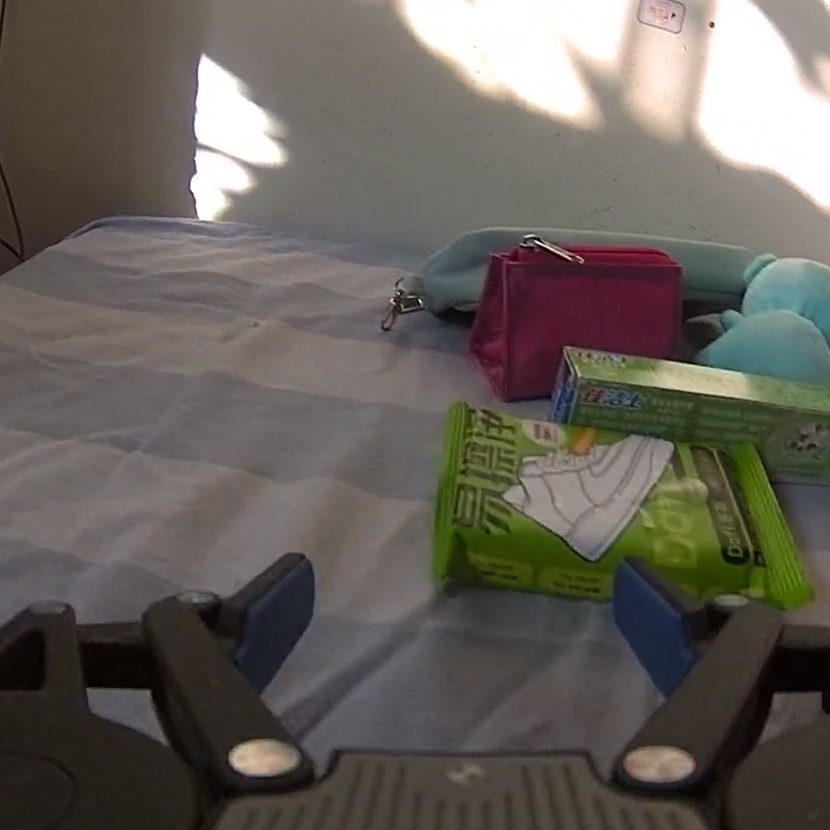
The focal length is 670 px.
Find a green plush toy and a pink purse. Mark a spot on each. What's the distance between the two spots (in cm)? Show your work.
Green plush toy: at (798, 321), depth ~ 32.5 cm
Pink purse: at (549, 297), depth ~ 30.7 cm
Offset in the image plane ~ 14.0 cm
Depth offset = 32.5 - 30.7 = 1.8 cm
Total distance = sqrt(offset in the image plane**2 + depth offset**2) = sqrt(14.0**2 + 1.8**2) = 14.1 cm
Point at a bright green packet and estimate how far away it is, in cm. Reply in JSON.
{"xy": [544, 508], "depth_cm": 21.5}
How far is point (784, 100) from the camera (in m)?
0.425
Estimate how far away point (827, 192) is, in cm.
46.1
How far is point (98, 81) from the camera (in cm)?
42.8
